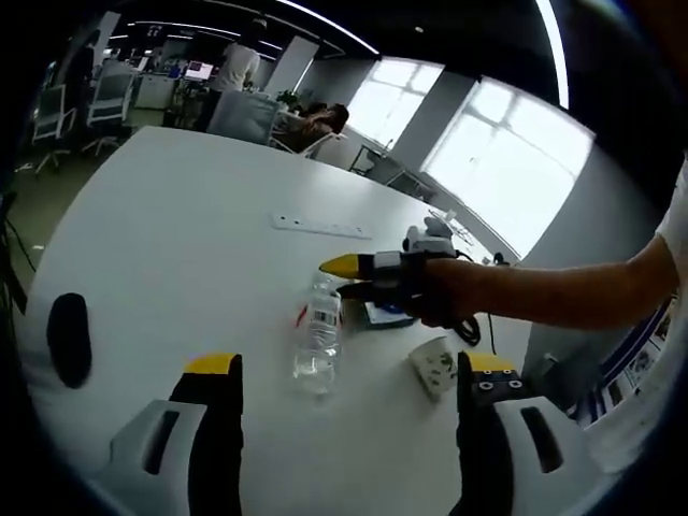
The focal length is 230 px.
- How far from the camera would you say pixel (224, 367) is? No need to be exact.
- Close to 0.08 meters.
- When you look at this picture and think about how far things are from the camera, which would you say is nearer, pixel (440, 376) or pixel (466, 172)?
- Pixel (440, 376) is closest.
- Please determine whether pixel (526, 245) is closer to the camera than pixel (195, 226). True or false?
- false
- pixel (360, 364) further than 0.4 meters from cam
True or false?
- false
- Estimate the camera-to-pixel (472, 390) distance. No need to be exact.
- About 0.07 meters from the camera.
